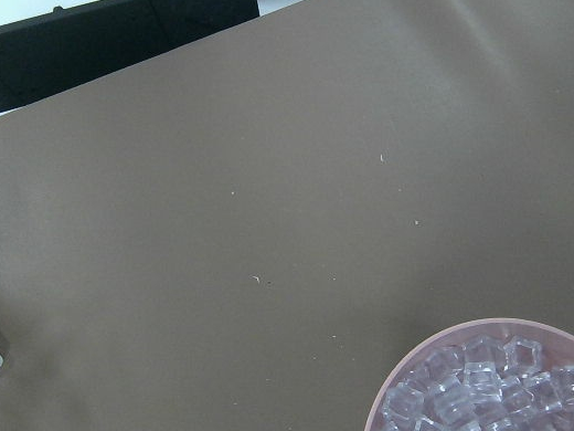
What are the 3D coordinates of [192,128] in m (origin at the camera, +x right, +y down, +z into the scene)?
(-0.094, -0.086, 0.514)

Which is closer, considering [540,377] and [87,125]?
[540,377]

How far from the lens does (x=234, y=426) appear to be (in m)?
0.428

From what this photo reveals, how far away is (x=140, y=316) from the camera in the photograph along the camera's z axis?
1.514ft

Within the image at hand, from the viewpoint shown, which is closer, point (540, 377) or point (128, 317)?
point (540, 377)

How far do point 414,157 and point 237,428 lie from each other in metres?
0.288

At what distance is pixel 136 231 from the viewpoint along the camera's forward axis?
0.486 meters

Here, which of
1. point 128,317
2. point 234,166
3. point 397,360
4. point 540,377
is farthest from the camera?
point 234,166

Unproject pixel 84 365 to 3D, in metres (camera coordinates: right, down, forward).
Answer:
(-0.174, 0.128, 0.452)

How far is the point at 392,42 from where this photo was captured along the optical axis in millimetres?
529

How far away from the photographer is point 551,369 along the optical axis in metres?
0.360

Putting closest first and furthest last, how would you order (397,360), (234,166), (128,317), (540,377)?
(540,377), (397,360), (128,317), (234,166)

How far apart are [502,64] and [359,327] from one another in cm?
30.4

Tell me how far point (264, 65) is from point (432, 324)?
30.4 cm

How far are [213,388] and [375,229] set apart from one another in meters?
0.198

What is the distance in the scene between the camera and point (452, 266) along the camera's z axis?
454 millimetres

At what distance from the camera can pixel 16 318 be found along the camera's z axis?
46.9 cm

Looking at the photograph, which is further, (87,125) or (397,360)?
(87,125)

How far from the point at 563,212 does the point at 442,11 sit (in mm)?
244

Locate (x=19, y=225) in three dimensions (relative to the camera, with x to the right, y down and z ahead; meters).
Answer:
(-0.252, 0.010, 0.496)

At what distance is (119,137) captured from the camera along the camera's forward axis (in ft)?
1.695

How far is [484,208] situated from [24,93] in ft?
1.670

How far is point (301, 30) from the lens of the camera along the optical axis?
0.540 metres
